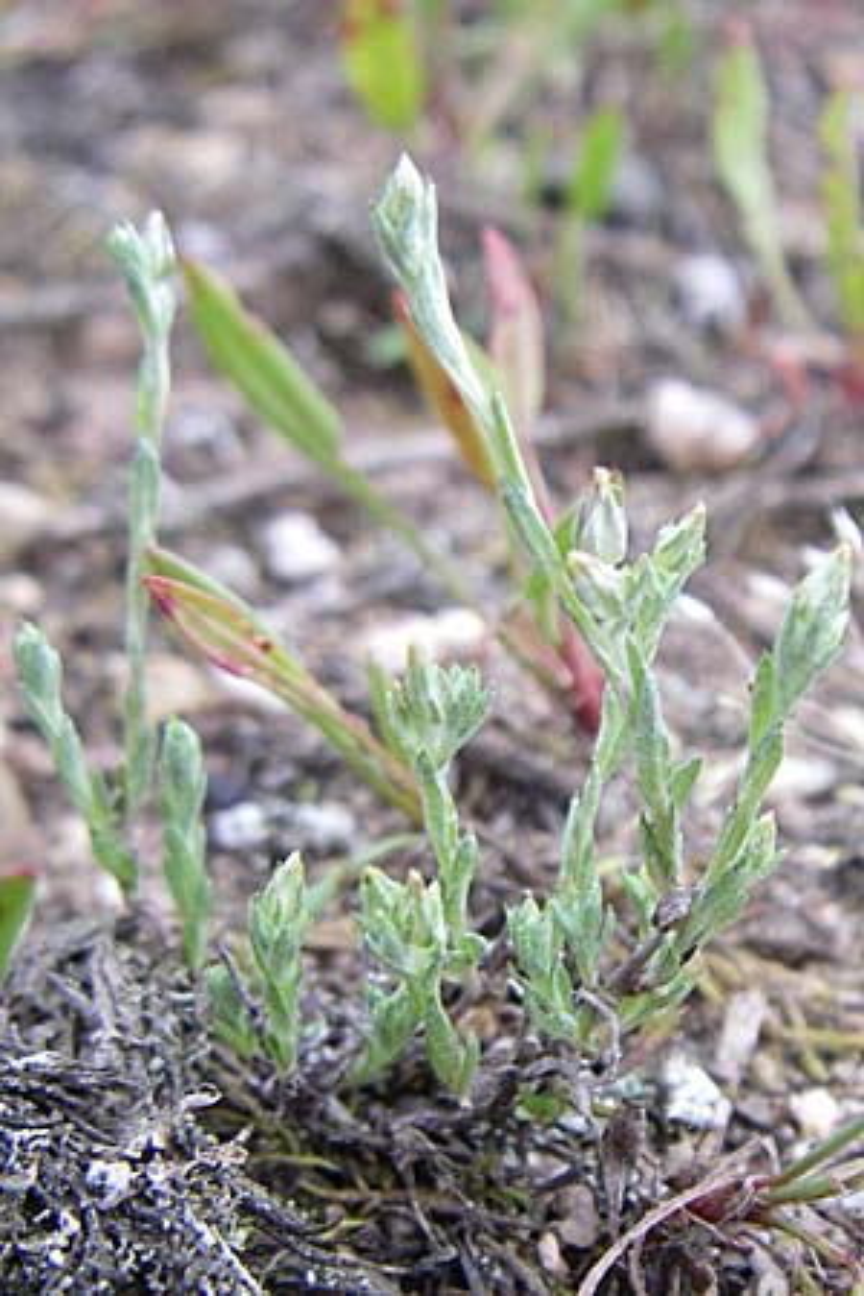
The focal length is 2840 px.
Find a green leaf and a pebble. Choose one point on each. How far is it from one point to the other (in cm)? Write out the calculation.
Green leaf: at (753, 168), depth: about 36.8 cm
Pebble: at (424, 637), depth: about 32.9 cm
Gap in the image plane: about 7.4 cm
Depth gap = 36.8 - 32.9 = 3.9 cm
Distance = sqrt(gap in the image plane^2 + depth gap^2) = sqrt(7.4^2 + 3.9^2) = 8.4 cm
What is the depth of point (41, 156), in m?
0.428
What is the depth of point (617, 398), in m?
0.377
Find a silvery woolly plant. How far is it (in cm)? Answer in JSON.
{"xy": [635, 701], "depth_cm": 23.2}
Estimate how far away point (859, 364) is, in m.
0.357
